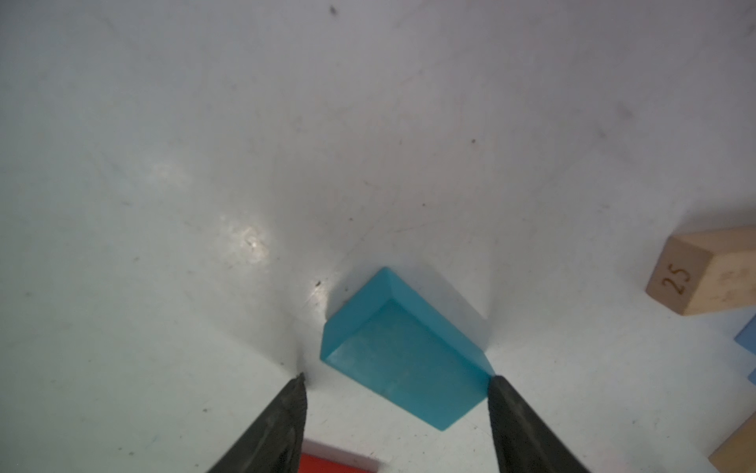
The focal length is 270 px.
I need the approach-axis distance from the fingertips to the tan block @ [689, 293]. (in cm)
It's 1.1 cm.

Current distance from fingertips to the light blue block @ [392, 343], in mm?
About 25 mm from the light blue block @ [392, 343].

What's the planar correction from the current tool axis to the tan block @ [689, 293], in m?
In the gripper frame, pointing the fingers straight at the tan block @ [689, 293] calls for a shift of 0.105 m right and 0.030 m up.

